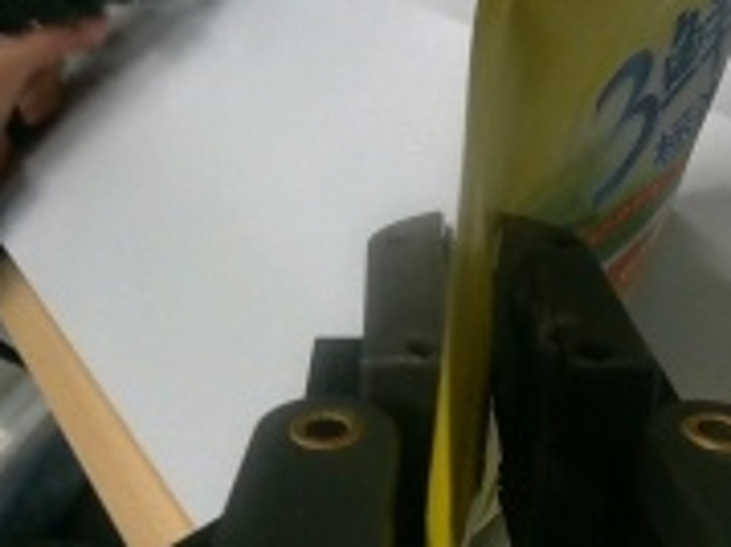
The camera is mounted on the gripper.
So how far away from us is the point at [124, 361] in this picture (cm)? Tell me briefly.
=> The point at [124, 361] sits 36.2 centimeters from the camera.
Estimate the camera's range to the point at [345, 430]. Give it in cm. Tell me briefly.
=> The point at [345, 430] sits 7.2 centimeters from the camera.
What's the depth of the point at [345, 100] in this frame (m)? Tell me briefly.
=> The range from the camera to the point at [345, 100] is 0.374 meters.
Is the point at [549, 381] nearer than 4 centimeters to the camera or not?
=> no
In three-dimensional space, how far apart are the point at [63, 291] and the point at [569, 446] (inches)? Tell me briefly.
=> The straight-line distance between the point at [63, 291] and the point at [569, 446] is 14.7 inches.
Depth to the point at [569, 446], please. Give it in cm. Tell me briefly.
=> From the lens, the point at [569, 446] is about 7.5 centimeters away.
